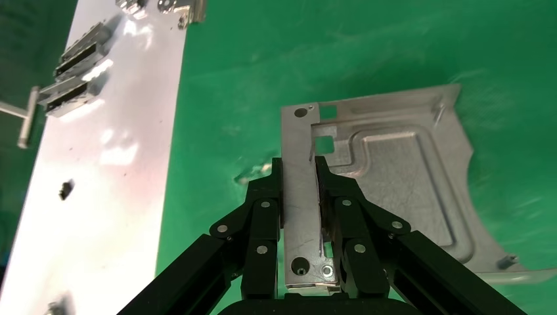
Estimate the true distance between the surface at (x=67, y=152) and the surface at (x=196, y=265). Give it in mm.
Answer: Roughly 611 mm in a straight line.
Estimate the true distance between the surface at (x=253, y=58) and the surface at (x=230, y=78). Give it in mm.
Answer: Roughly 28 mm in a straight line.
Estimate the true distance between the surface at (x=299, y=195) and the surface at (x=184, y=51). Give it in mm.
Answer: Roughly 230 mm in a straight line.
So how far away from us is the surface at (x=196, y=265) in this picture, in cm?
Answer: Looks like 9.0 cm.
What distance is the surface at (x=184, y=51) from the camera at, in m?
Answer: Its depth is about 0.300 m.
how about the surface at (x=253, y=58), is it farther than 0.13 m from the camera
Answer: Yes
